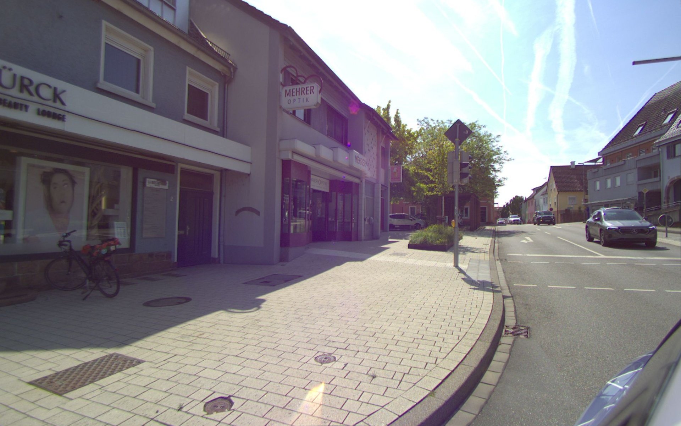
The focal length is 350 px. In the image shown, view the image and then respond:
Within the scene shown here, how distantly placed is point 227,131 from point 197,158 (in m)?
2.61

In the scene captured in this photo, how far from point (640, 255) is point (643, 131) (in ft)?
147

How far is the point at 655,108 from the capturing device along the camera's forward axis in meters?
42.3

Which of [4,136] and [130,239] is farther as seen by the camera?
[130,239]

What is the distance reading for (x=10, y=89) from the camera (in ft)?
17.7

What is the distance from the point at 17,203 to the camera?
6.73 m

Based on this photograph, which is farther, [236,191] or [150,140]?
[236,191]

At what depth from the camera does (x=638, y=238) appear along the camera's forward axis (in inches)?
570

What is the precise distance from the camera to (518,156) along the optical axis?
33.5 m

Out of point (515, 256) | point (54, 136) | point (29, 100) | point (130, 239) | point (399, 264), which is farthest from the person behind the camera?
point (515, 256)

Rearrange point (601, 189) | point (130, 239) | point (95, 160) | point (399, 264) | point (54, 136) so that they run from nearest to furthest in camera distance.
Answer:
point (54, 136) → point (95, 160) → point (130, 239) → point (399, 264) → point (601, 189)

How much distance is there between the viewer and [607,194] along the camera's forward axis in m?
47.7

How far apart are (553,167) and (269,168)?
69.4 metres

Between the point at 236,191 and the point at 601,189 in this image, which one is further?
the point at 601,189

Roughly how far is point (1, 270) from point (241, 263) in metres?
5.50

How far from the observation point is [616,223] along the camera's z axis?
1616 centimetres

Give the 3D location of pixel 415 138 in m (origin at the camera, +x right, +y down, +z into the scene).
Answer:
(5.83, -4.95, 25.92)

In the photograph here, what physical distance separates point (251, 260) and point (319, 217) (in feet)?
16.8

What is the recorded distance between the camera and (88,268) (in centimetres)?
615

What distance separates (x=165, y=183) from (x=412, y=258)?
289 inches

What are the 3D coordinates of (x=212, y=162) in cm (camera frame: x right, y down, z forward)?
(-323, -117, 919)

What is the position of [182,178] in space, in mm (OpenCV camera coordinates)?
(-4380, -831, 10068)

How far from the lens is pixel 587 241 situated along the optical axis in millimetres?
17454
